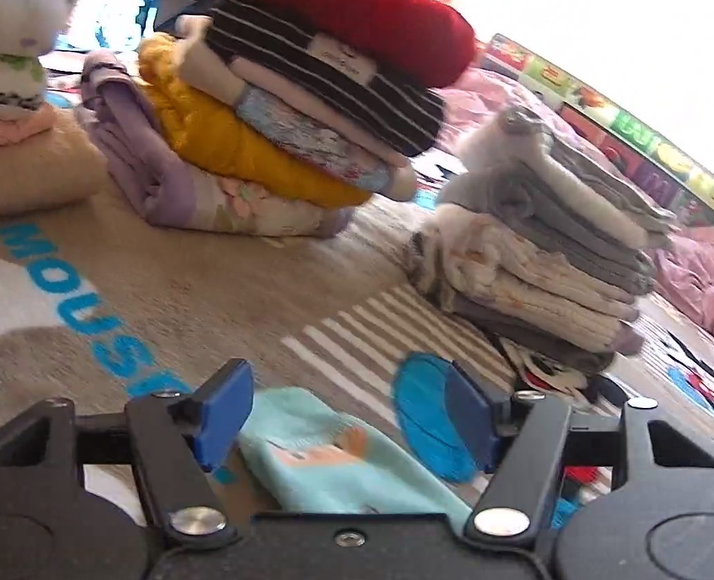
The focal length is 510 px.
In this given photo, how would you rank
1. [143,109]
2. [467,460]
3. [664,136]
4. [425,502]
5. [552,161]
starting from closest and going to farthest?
1. [425,502]
2. [467,460]
3. [143,109]
4. [552,161]
5. [664,136]

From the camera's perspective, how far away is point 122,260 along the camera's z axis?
28.0 cm

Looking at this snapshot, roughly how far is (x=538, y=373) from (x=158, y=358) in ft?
1.070

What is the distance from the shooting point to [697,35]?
4.512 feet

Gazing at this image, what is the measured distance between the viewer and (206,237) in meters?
0.351

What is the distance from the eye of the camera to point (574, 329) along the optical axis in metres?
0.451

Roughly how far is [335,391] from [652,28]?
6.090 ft

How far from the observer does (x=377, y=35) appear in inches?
12.80

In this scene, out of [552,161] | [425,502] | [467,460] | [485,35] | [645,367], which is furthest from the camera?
[485,35]

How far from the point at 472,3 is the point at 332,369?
1812 mm

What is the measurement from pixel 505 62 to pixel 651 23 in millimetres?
590

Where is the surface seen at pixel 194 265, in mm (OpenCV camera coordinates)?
(-103, -15, 315)

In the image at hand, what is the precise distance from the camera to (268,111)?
337 millimetres

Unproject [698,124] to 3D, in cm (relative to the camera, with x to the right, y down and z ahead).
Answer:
(122.4, -56.6, 146.6)

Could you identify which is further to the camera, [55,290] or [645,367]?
[645,367]

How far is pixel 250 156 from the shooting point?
351 mm

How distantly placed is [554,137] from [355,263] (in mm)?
211

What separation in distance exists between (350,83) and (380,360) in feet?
0.620

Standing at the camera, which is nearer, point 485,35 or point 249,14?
point 249,14

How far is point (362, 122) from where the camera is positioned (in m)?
0.360

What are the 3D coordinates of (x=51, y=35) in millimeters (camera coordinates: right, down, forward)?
(-165, -134, 215)

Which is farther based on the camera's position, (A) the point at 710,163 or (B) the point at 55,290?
(A) the point at 710,163

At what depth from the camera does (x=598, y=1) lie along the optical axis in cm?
149.1
